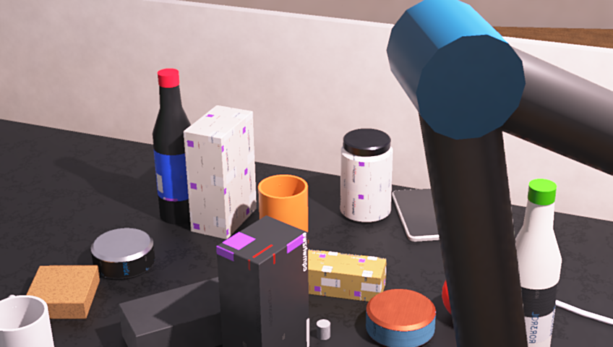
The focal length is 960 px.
Q: From the phone at x=416, y=214, how far is the box at x=174, y=317, in inches?
A: 17.6 inches
Q: Tell me: the phone at x=416, y=214 or the box at x=174, y=317, which is nearer the camera?
A: the box
Q: How far does the cap at x=323, y=330 lie from the point of view of this shot, in inches?
A: 46.2 inches
Q: Where along the depth axis is pixel x=607, y=131, counting from the camera, in inches?
A: 23.9 inches
Q: Between the cap at x=323, y=330 and pixel x=470, y=328, how far is it, in inches?
A: 20.5 inches
Q: Distance, pixel x=403, y=190 to pixel x=607, y=131, in inches?
A: 35.2 inches
Q: What distance separates pixel x=389, y=299 from pixel x=332, y=211, in inches?
A: 11.4 inches
